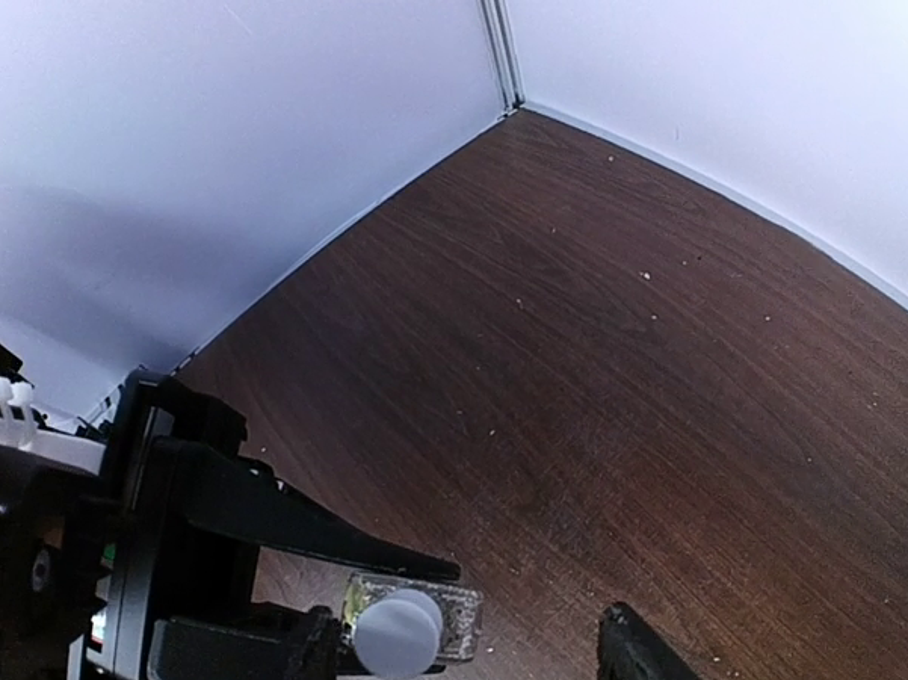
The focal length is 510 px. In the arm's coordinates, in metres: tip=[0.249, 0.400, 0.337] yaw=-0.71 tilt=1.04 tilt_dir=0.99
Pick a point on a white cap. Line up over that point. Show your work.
White cap: at (398, 633)
Going straight down, the gripper lands at: (468, 633)
Gap right in the picture ≈ -0.010 m
Gap up in the picture ≈ -0.001 m
Picture right, in the arm's axes = (cos(yaw), sin(yaw)) = (cos(-0.71), sin(-0.71)) = (0.758, -0.652)
Picture up, in the arm's axes = (-sin(yaw), cos(yaw)) = (0.652, 0.758)
Move = gap right · picture right + gap up · picture up = -0.010 · (0.758, -0.652) + (-0.001) · (0.652, 0.758) = (-0.008, 0.006) m
Target = tip + move = (0.249, 0.400) + (-0.008, 0.006) = (0.241, 0.406) m
Length of the move = √((-0.008)² + 0.006²) = 0.010 m
Lined up to begin with (within 0.02 m)? 0.010 < 0.02, so yes
